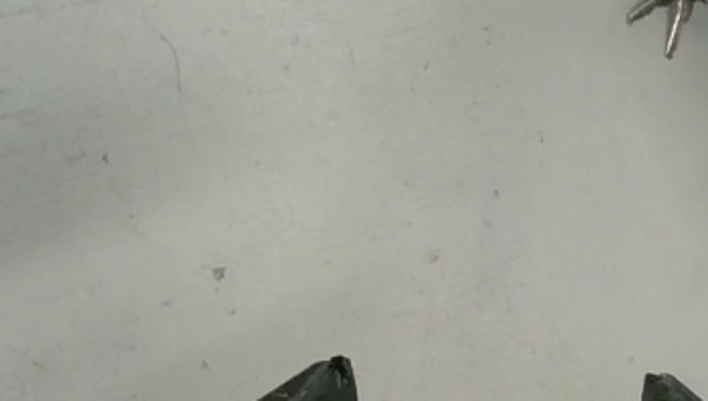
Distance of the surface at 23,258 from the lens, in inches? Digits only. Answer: 10.9
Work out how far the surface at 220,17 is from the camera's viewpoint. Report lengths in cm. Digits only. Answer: 31.3
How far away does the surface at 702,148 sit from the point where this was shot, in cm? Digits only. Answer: 47.1
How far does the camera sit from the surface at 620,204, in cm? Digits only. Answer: 43.0
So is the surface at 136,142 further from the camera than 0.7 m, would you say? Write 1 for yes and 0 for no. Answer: 0
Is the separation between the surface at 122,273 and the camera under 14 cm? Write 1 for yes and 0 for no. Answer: 0
